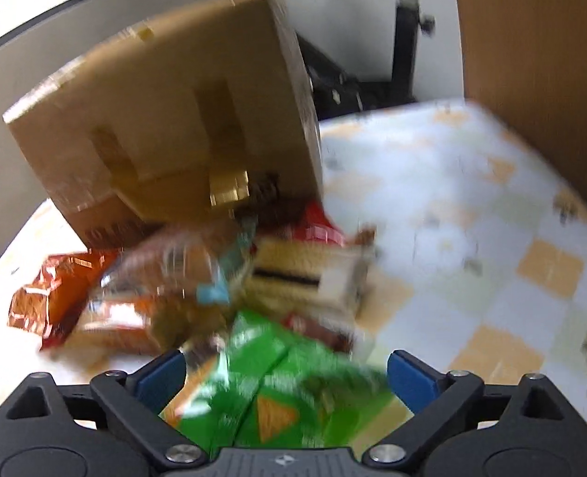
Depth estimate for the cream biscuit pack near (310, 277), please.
0.259 m
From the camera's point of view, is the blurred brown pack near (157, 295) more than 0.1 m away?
yes
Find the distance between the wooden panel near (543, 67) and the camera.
0.361 m
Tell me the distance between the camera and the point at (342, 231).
0.319 m
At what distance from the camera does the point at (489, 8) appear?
0.373 m
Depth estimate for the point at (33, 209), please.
1.010 m
